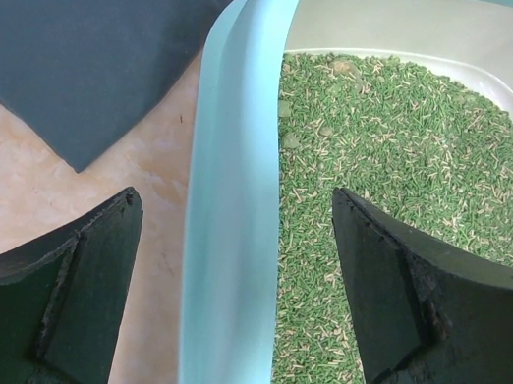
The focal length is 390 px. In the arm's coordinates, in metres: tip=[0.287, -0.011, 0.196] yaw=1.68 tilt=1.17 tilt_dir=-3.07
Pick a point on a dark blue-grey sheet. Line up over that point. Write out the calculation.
Dark blue-grey sheet: at (83, 32)
Spot straight below the gripper: (232, 208)
Offset right in the picture ≈ -0.119 m
Offset up in the picture ≈ 0.162 m
Picture right, in the arm's axes = (cos(yaw), sin(yaw)) = (cos(1.68), sin(1.68)) = (-0.109, 0.994)
Picture up, in the arm's axes = (-sin(yaw), cos(yaw)) = (-0.994, -0.109)
Move = offset right × picture right + offset up × picture up = -0.119 × (-0.109, 0.994) + 0.162 × (-0.994, -0.109) = (-0.148, -0.136) m
Goal = tip + move = (0.287, -0.011) + (-0.148, -0.136) = (0.139, -0.147) m
Distance to move = √((-0.148)² + (-0.136)²) = 0.201 m
Lined up already (within 0.02 m)? 0.201 ≥ 0.02, so no
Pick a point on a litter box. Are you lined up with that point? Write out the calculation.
Litter box: at (451, 3)
Spot straight below the gripper: (232, 208)
Offset right in the picture ≈ 0.174 m
Offset up in the picture ≈ 0.170 m
Picture right, in the arm's axes = (cos(yaw), sin(yaw)) = (cos(1.68), sin(1.68)) = (-0.109, 0.994)
Picture up, in the arm's axes = (-sin(yaw), cos(yaw)) = (-0.994, -0.109)
Move = offset right × picture right + offset up × picture up = 0.174 × (-0.109, 0.994) + 0.170 × (-0.994, -0.109) = (-0.188, 0.154) m
Goal = tip + move = (0.287, -0.011) + (-0.188, 0.154) = (0.099, 0.143) m
Distance to move = √((-0.188)² + 0.154²) = 0.243 m
Lined up (within 0.02 m)? 0.243 ≥ 0.02, so no
